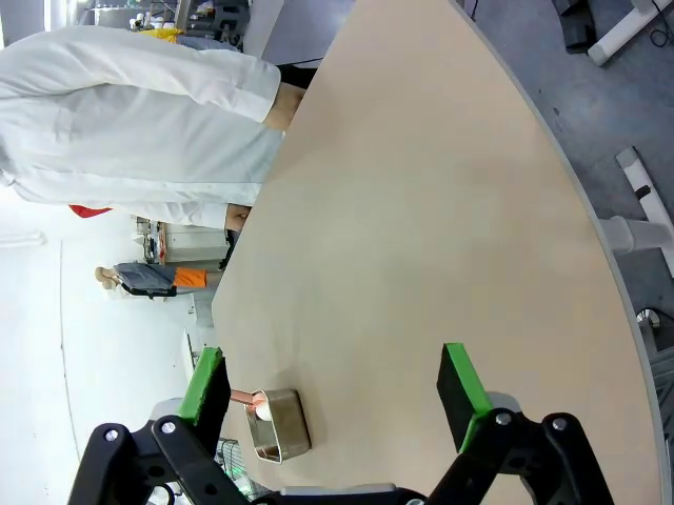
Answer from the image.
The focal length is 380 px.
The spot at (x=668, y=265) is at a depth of 704 millimetres.
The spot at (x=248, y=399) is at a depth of 619 millimetres.
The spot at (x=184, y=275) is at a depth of 4467 millimetres.
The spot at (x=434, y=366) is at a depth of 316 millimetres.
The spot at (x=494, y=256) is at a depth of 256 millimetres.
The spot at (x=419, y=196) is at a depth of 323 millimetres.
